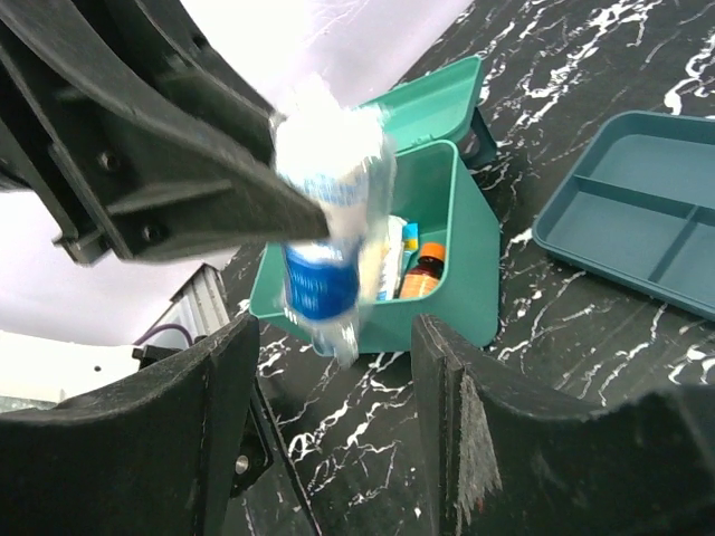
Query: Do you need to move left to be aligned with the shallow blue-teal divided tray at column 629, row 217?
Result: no
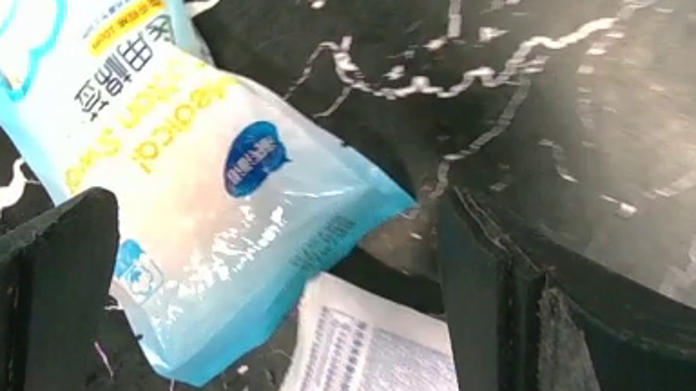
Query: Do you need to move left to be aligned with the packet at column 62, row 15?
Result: yes
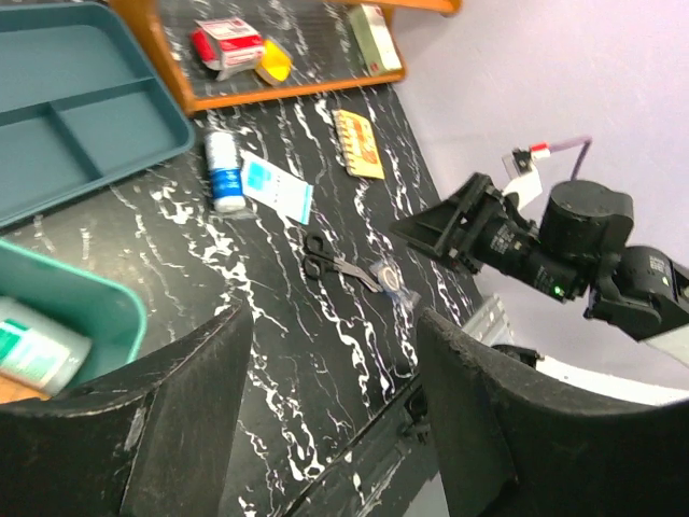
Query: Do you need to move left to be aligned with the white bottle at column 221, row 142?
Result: yes
